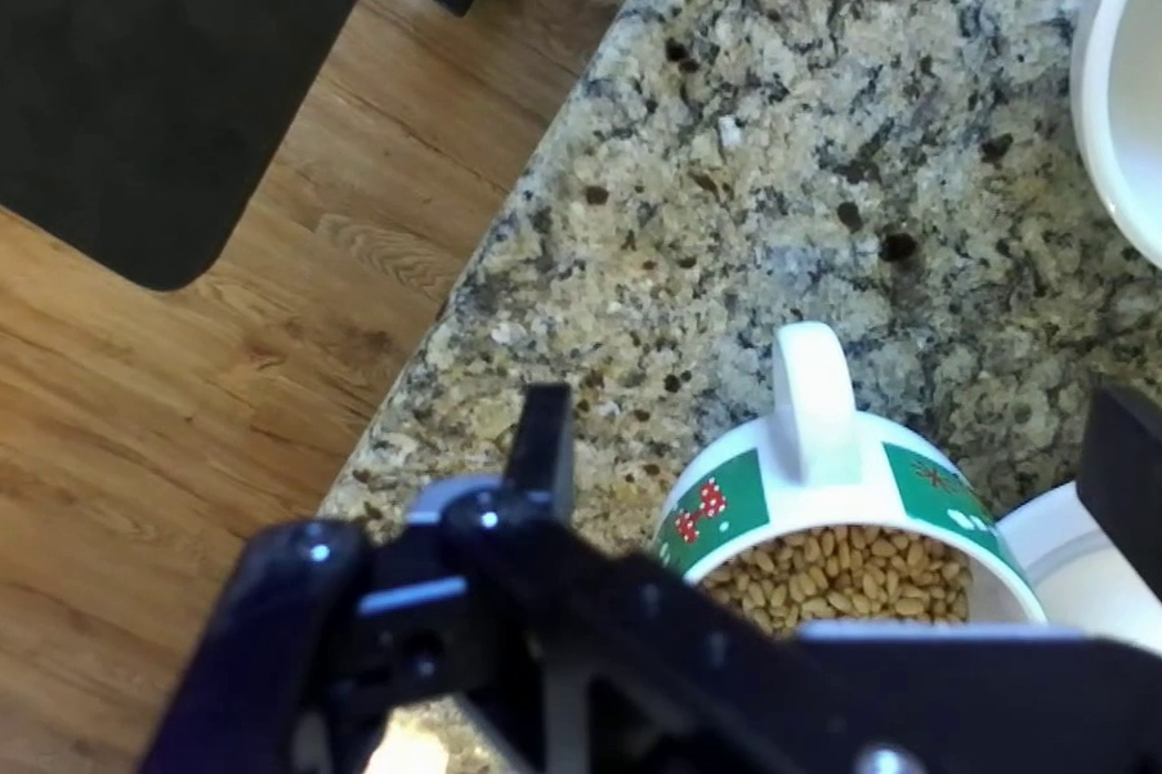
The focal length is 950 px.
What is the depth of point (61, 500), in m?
1.406
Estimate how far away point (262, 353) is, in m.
1.303
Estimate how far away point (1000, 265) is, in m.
0.318
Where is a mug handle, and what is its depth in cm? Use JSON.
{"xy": [814, 405], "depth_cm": 25.9}
